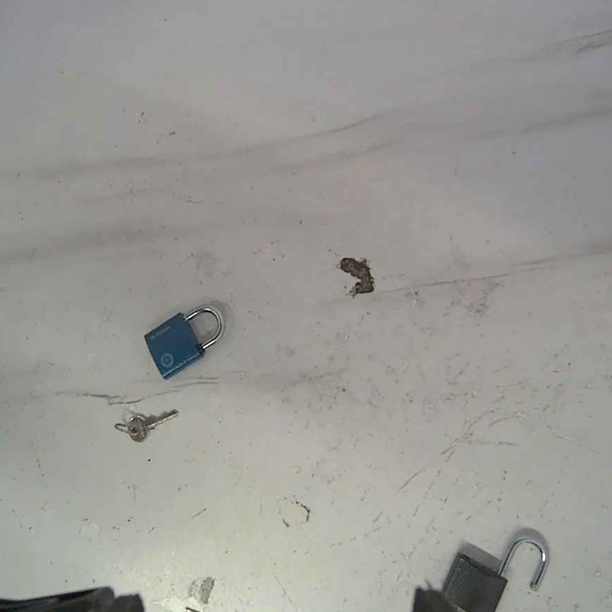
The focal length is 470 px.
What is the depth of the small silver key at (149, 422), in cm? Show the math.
Physical span ~ 4.5 cm
Edges: (126, 433), (176, 410)
Apparent span = sqrt((176 - 126)**2 + (433 - 410)**2) = 55 px
Depth = focal length * physical span / apparent span = 470 * 4.5 / 55 = 38.5 cm
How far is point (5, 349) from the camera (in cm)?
41.1
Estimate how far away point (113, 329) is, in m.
0.390
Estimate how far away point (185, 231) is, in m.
0.387
